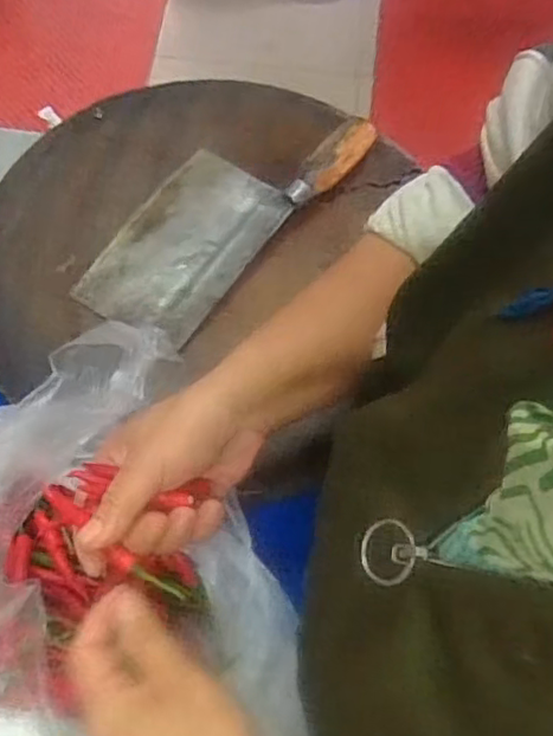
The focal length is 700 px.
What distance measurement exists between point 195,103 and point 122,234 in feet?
0.518

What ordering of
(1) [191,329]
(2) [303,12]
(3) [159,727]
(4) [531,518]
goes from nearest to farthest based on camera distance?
(4) [531,518] → (3) [159,727] → (1) [191,329] → (2) [303,12]

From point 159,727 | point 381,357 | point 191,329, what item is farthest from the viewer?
point 191,329

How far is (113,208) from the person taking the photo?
59.1cm

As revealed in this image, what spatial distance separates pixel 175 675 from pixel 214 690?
0.063 feet

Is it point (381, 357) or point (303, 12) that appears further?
point (303, 12)

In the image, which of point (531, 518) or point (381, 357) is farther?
point (381, 357)

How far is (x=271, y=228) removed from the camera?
0.570 metres

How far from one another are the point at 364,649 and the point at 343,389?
15.3 centimetres

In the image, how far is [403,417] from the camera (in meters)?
0.303

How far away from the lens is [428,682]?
0.263 m

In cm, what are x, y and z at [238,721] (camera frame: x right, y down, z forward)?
(-2.0, 15.9, 31.8)

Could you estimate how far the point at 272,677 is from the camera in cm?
42.8

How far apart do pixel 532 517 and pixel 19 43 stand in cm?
196.7

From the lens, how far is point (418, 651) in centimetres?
26.4

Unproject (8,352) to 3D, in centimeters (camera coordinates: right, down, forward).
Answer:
(-20.4, -1.2, 50.5)

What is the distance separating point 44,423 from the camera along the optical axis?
0.446 metres

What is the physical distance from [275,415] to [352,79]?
5.670 feet

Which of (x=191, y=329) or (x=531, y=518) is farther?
(x=191, y=329)

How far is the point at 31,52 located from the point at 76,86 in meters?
0.148

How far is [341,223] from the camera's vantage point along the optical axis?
1.918 feet

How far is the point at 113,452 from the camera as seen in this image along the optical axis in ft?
1.264

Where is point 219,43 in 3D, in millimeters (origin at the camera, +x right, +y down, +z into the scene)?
(-161, -835, 1797)
